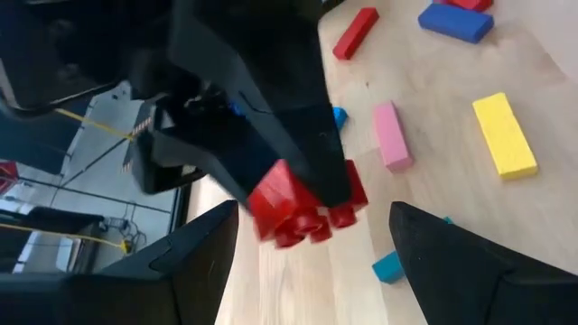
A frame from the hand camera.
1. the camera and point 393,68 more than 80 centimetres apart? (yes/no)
No.
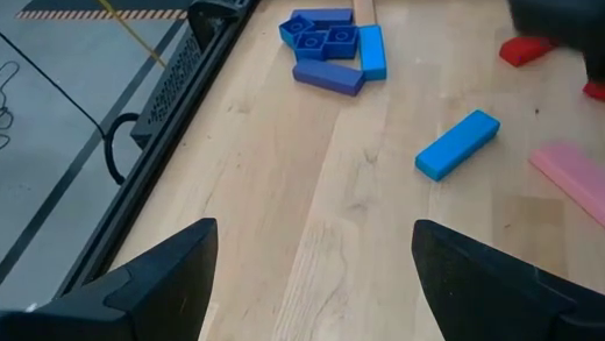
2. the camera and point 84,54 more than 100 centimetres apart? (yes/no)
Yes.
